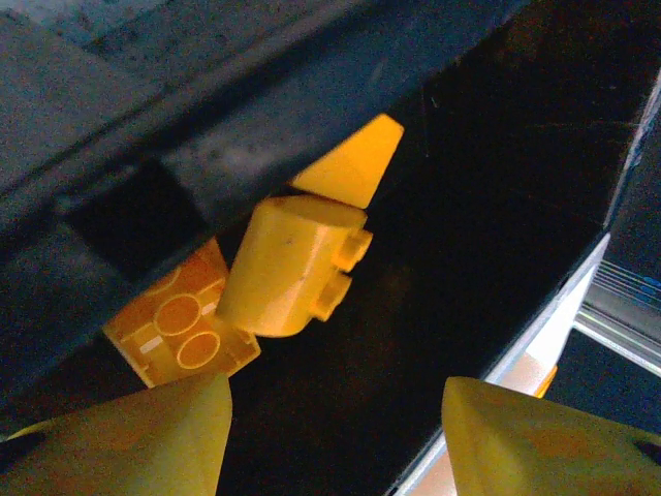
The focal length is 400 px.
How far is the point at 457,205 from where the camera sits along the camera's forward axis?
0.163m

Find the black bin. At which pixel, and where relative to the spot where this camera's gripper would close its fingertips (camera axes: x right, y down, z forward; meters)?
(485, 186), offset (0.063, -0.059, 0.072)

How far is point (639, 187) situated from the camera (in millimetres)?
295

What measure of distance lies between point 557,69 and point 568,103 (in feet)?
0.036

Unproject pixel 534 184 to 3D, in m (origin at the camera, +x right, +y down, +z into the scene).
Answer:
(0.076, -0.023, 0.148)

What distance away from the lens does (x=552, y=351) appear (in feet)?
0.710

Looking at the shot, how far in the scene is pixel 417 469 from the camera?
4.59 inches

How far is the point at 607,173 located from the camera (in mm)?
126

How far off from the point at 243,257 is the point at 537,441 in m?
0.071

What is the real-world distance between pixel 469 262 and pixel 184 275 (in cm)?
9.8

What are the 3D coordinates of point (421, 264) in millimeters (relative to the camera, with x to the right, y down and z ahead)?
(34, 6, 151)

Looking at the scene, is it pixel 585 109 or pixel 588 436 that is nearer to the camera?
pixel 588 436

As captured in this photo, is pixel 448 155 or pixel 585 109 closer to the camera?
pixel 585 109

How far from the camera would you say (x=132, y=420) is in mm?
69

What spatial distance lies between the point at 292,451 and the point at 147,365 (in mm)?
52

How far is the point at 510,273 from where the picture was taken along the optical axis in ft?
0.458

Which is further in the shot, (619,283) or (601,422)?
(619,283)

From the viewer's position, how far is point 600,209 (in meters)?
0.137
